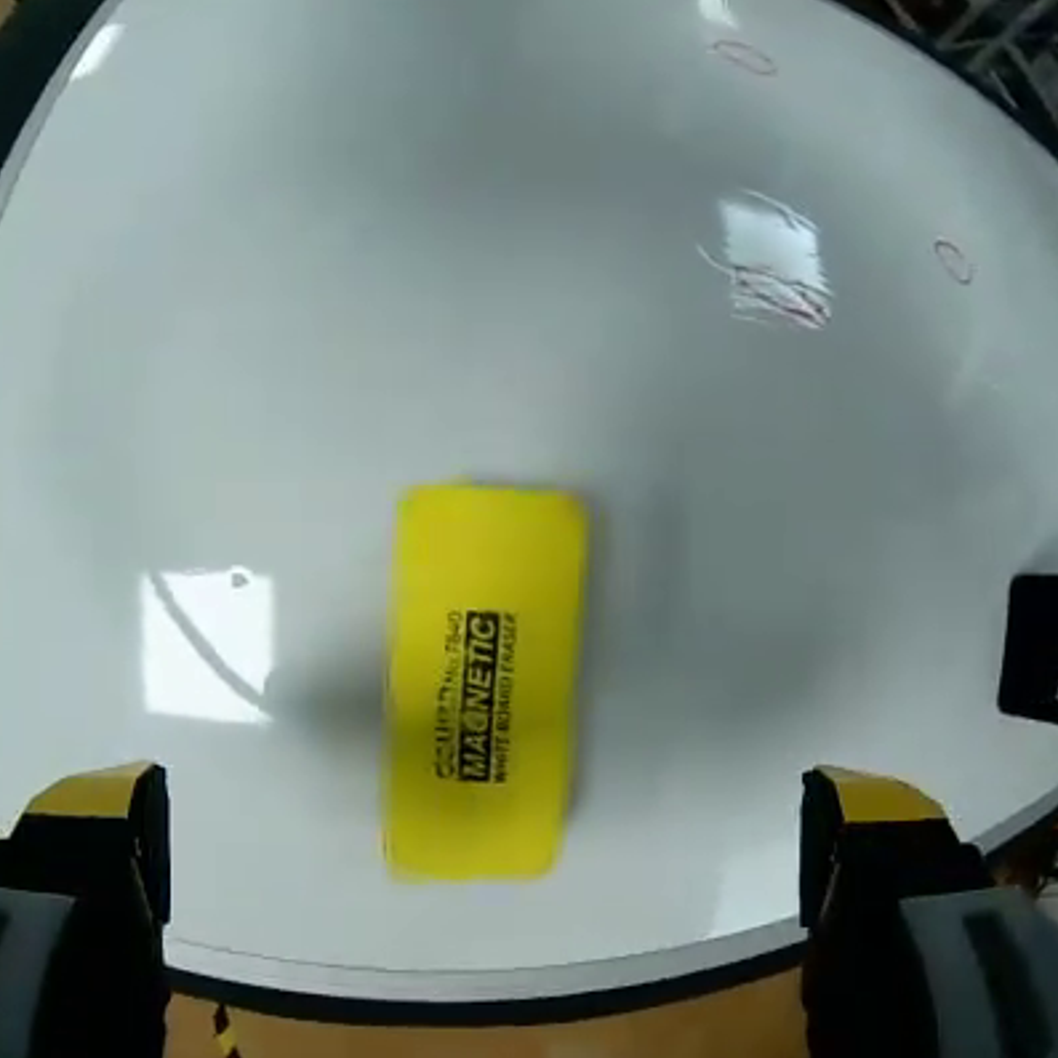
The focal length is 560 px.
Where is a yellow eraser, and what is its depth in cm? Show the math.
Position in the image: (486, 555)
Edge pixels: (391, 678), (572, 690)
Size in pixels = √((572 - 391)² + (690 - 678)²) = 181 px
Physical size ≈ 4.7 cm
Depth = focal length × physical size / size in pixels = 560 × 4.7 / 181 = 14.5 cm
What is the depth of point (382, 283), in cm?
17.0
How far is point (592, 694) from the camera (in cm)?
16.8
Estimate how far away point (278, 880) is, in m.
0.156
